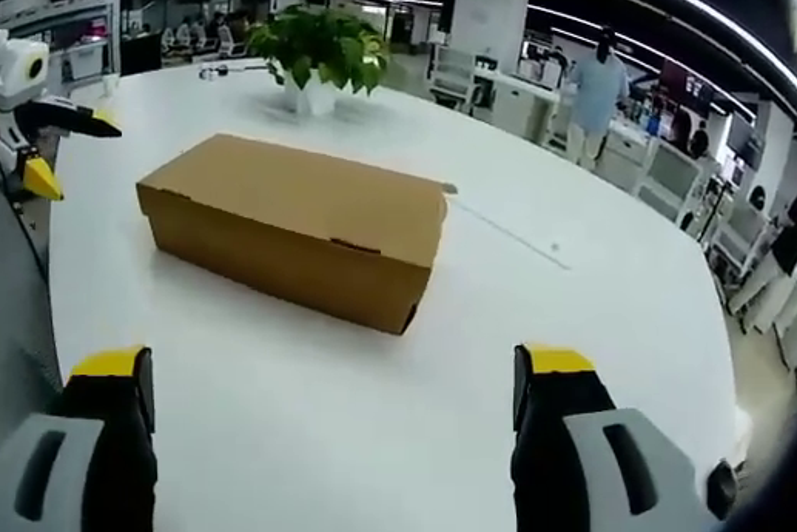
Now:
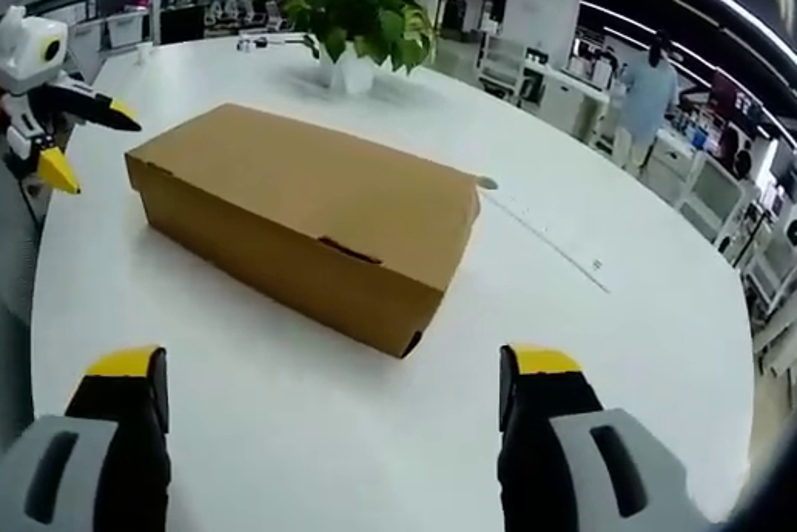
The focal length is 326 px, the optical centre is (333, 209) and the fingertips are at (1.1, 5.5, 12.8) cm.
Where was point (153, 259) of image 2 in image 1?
[168, 280]
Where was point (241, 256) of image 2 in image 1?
[254, 265]
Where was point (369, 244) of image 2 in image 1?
[368, 239]
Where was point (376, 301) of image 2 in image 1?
[378, 286]
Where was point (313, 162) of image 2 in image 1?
[309, 182]
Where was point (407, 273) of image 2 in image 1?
[401, 258]
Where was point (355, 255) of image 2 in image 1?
[359, 248]
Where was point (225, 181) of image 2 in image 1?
[234, 202]
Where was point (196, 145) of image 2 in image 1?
[200, 173]
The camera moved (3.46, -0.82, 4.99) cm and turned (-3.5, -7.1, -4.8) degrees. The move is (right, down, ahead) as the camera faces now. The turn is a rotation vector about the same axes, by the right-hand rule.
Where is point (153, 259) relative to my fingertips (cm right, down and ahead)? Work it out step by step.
Match in image 1: (168, 280)
Lens distortion: large, but it has little effect on this depth
With the camera's turn undone = (168, 280) rotated by (3.5, 7.1, 4.8) degrees = (213, 245)
Disparity in x = 213 - 153 = 60 px
Pixels from centre = 213 - 333 = -120 px
Depth = (focal length * move right - pixels from centre * move ahead) / disparity = (326 * 3.46 - (-120) * 4.99) / 60 = (1127.96 - (-598.8)) / 60 = 1726.76 / 60 = 28.8 cm
Right of the camera: about -18.0 cm
Down from the camera: about 5.1 cm
Offset = (right, down, depth) - fingertips = (-18.0, 5.1, 28.8) - (1.1, 5.5, 12.8) = (-19.1, -0.4, 16.0) cm
Between the fingers? no
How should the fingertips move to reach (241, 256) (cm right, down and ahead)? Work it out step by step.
Match in image 1: (254, 265)
Lens distortion: small
With the camera's turn undone = (254, 265) rotated by (3.5, 7.1, 4.8) degrees = (293, 239)
Disparity in x = 293 - 241 = 52 px
Pixels from centre = 293 - 333 = -40 px
Depth = (focal length * move right - pixels from centre * move ahead) / disparity = (326 * 3.46 - (-40) * 4.99) / 52 = (1127.96 - (-199.6)) / 52 = 1327.56 / 52 = 25.5 cm
Right of the camera: about -7.5 cm
Down from the camera: about 3.9 cm
Offset = (right, down, depth) - fingertips = (-7.5, 3.9, 25.5) - (1.1, 5.5, 12.8) = (-8.6, -1.6, 12.7) cm
Between the fingers? no
